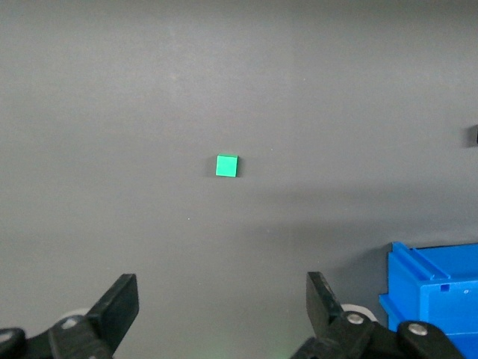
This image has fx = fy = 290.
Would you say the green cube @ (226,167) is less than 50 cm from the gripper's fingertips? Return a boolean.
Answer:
True
